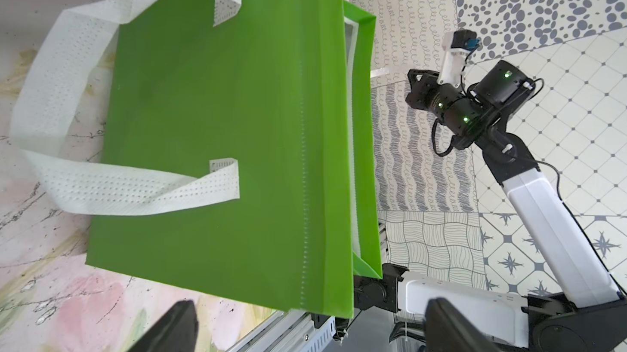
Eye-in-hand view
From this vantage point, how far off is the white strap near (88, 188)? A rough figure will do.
The z-distance from the camera to the white strap near (88, 188) is 15 cm.
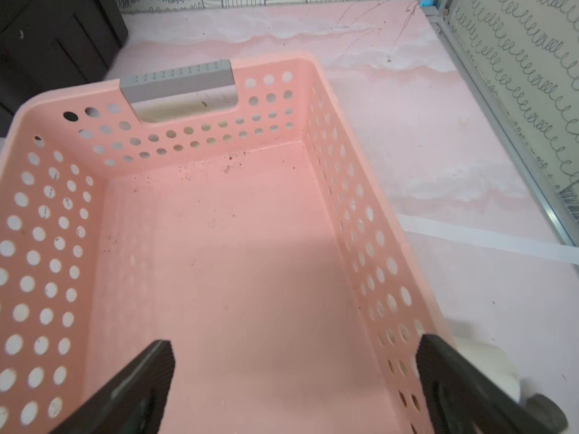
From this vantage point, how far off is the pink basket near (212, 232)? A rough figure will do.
The z-distance from the camera to the pink basket near (212, 232) is 22 cm.
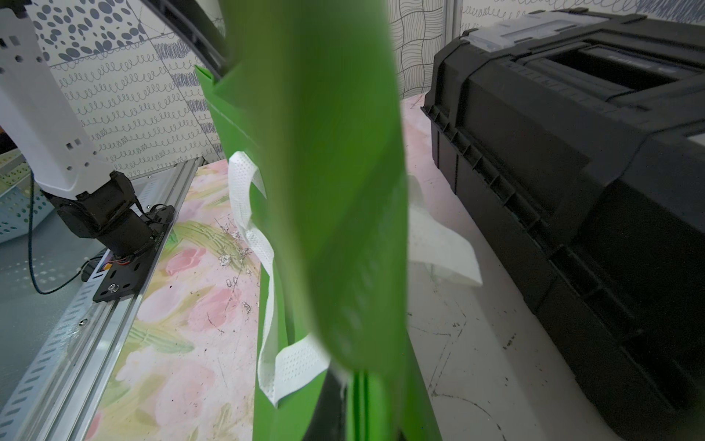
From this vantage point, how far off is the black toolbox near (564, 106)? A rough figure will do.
The z-distance from the camera to the black toolbox near (564, 106) is 18 cm.
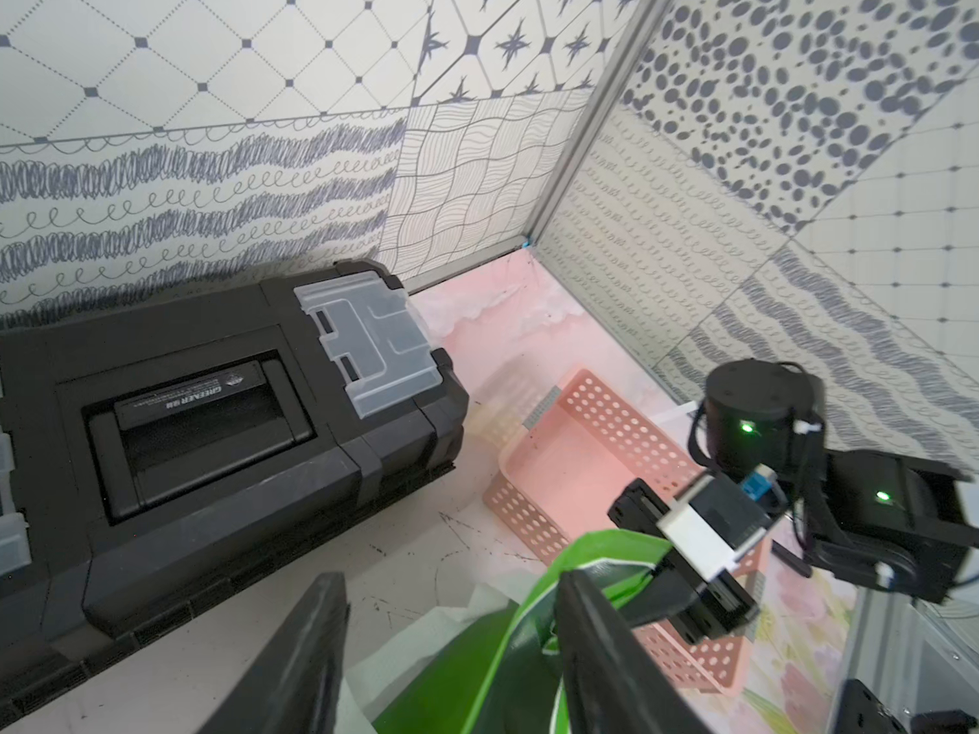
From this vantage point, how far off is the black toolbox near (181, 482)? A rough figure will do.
The z-distance from the camera to the black toolbox near (181, 482) is 27 cm.
